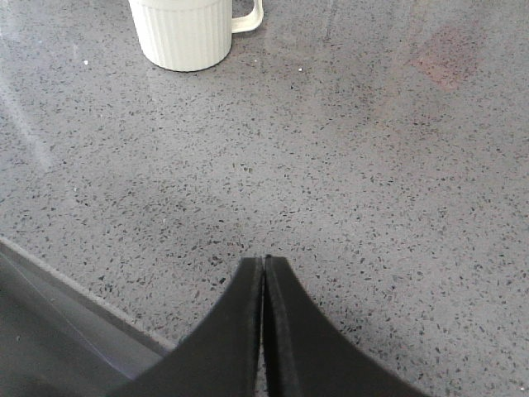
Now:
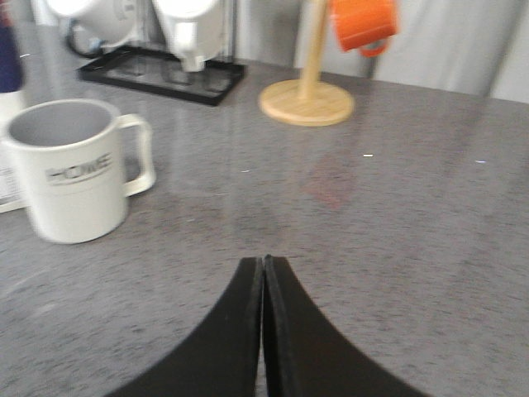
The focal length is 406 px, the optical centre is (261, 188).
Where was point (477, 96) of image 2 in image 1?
out of view
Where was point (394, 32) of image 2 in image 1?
out of view
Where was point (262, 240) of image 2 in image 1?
[370, 103]
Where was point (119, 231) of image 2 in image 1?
[223, 70]
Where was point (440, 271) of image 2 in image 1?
out of view
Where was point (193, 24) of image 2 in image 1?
out of view
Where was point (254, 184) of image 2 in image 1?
[366, 43]
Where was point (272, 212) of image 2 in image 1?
[383, 76]
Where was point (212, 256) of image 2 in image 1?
[317, 111]
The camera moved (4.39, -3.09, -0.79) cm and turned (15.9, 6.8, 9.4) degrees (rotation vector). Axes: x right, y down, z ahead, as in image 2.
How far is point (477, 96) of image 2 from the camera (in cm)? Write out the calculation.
Same point in image 1: out of view, so can't triangulate
Depth by eye ~ 64.2 cm
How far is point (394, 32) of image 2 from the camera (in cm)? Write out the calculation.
Same point in image 1: out of view, so can't triangulate
Depth by eye ~ 49.9 cm
